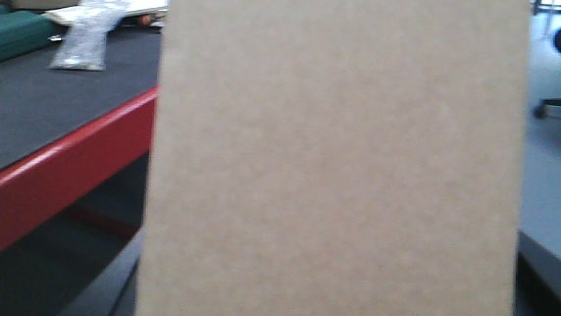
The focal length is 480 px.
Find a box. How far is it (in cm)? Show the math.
Location: (333, 134)
Edge pixels: (156, 115), (522, 132)
Size in the image = √((522 − 156)² + (132 − 115)²) = 366 px
True size ≈ 5.3 cm
Depth = focal length × true size / size in the image = 480 × 5.3 / 366 = 7.0 cm
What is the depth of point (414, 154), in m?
0.071
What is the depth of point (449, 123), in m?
0.071
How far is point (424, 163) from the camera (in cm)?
7.1
